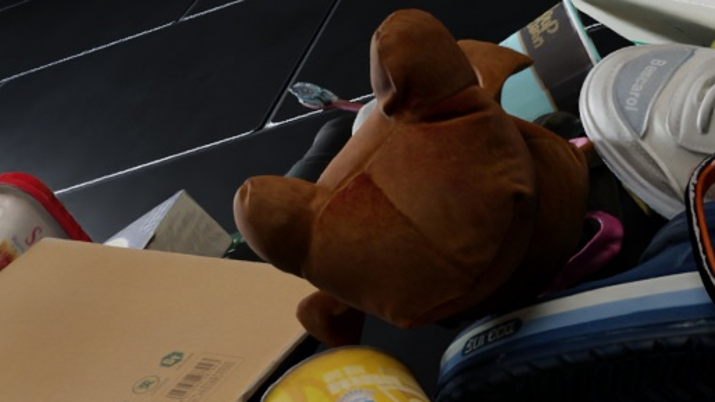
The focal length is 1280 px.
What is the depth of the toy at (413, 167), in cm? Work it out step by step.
Endpoints: (529, 60), (302, 326)
Physical span ≈ 14.9 cm
Span in pixels = √((529 − 302)² + (326 − 60)²) = 350 px
Distance = focal length × physical span ÷ span in pixels = 1280 × 14.9 ÷ 350 = 54.5 cm
